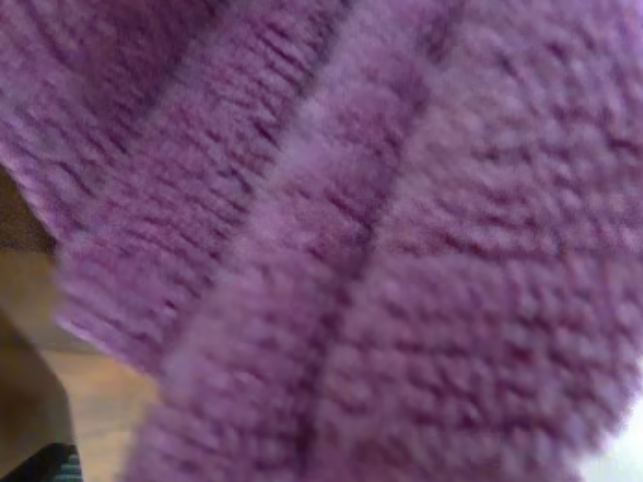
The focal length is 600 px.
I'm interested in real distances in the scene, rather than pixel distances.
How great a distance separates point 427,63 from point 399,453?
0.045m

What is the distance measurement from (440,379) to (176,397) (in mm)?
31

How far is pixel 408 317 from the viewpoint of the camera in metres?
0.069

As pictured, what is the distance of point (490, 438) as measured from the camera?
6.6cm

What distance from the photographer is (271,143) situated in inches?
3.16

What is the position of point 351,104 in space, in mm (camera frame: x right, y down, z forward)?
(3, -16, 74)

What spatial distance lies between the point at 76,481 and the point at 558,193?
0.078m

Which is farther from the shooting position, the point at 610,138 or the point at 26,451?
the point at 26,451

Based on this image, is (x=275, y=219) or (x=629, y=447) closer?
(x=275, y=219)

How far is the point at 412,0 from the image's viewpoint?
75 mm

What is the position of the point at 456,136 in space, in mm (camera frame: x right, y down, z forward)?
(15, -12, 70)

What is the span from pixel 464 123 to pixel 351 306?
0.024 metres

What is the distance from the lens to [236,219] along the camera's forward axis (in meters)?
0.079

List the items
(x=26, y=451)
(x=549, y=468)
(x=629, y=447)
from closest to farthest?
(x=549, y=468), (x=26, y=451), (x=629, y=447)

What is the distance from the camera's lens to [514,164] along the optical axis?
0.068m

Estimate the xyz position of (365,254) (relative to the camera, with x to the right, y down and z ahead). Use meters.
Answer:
(0.005, 0.002, 0.072)

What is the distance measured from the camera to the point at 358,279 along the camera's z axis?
72 millimetres

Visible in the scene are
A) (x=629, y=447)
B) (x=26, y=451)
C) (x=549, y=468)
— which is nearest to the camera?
(x=549, y=468)

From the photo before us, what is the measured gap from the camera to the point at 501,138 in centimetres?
6.9

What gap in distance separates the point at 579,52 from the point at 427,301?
3.0 centimetres

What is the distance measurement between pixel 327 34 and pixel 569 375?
51 millimetres

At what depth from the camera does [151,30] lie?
7.7 cm

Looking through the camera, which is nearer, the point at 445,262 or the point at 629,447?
the point at 445,262
